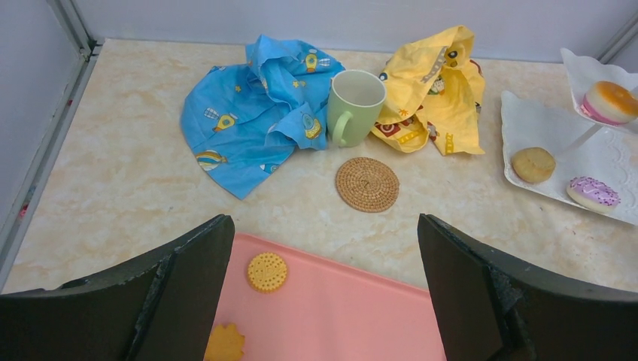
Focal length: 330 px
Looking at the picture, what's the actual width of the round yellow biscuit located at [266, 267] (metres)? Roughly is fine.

0.05

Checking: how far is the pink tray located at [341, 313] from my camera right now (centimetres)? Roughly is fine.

38

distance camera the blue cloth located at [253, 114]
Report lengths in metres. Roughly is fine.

0.53

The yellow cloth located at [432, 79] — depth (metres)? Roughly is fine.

0.54

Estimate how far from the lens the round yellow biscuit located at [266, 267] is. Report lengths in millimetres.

393

